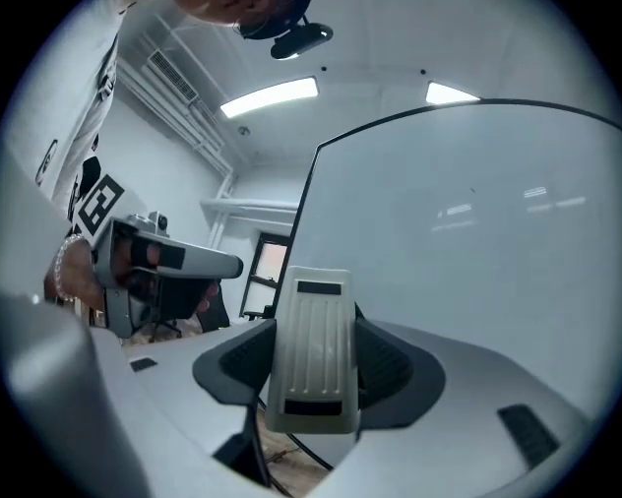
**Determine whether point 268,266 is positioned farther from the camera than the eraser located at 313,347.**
Yep.

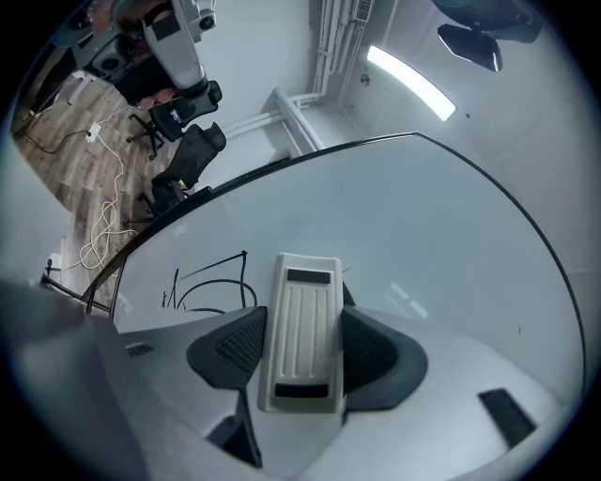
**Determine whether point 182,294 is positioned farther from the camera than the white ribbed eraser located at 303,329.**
Yep.

